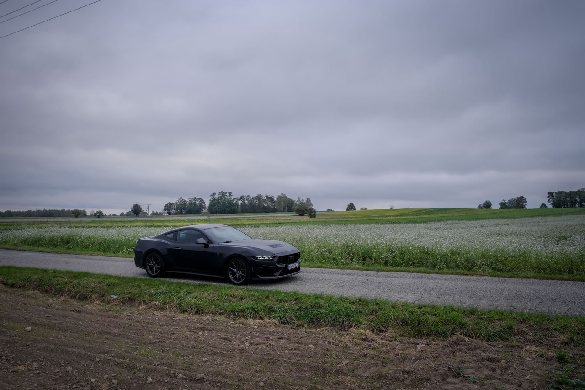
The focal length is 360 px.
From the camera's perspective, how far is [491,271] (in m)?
11.2

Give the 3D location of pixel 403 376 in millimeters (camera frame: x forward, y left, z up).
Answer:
(4352, -1338, -2197)

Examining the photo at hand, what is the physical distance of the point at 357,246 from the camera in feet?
48.6

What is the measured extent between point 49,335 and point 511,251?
13.7m

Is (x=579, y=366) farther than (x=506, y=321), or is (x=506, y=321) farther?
(x=506, y=321)

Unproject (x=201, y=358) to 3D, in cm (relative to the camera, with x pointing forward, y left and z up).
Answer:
(486, 123, -221)

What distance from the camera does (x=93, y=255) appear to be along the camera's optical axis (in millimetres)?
17031

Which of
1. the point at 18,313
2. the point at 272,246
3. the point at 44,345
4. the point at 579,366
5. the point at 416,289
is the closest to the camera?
the point at 579,366

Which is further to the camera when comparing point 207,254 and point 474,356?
point 207,254

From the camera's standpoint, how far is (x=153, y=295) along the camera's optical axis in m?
8.30

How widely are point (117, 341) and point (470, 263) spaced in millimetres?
10861

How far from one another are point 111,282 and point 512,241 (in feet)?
56.9

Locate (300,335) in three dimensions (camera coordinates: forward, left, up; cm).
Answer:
(578, -12, -226)

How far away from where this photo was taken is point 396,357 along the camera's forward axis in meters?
4.88

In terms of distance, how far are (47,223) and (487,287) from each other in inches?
2576

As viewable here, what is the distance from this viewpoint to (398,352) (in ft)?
16.5

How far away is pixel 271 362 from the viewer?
4773 mm

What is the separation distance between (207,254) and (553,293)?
8408mm

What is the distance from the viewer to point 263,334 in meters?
5.83

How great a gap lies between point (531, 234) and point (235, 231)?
2130 cm

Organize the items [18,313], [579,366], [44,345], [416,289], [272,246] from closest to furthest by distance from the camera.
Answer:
[579,366], [44,345], [18,313], [416,289], [272,246]

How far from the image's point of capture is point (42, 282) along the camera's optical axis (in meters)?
10.0

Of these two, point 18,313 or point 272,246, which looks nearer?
point 18,313
